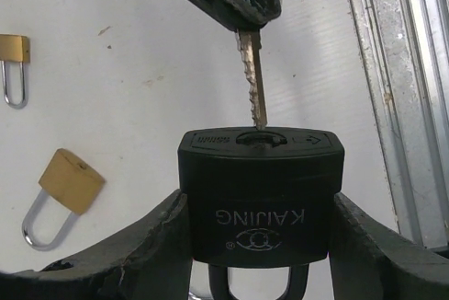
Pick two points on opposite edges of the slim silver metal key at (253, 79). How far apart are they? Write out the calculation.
Actual size ≈ 3.4 cm
Edges: (247, 31), (261, 128)
Size in pixels = √((261 − 247)² + (128 − 31)²) = 98 px
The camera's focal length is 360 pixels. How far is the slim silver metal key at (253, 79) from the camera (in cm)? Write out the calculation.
Depth = focal length × actual size ÷ size in pixels = 360 × 3.4 ÷ 98 = 12.5 cm
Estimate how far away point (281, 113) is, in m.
0.340
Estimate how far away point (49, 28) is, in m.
0.360
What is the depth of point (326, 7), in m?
0.321
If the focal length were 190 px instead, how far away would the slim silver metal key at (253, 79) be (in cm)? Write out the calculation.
Depth = focal length × actual size ÷ size in pixels = 190 × 3.4 ÷ 98 = 6.6 cm
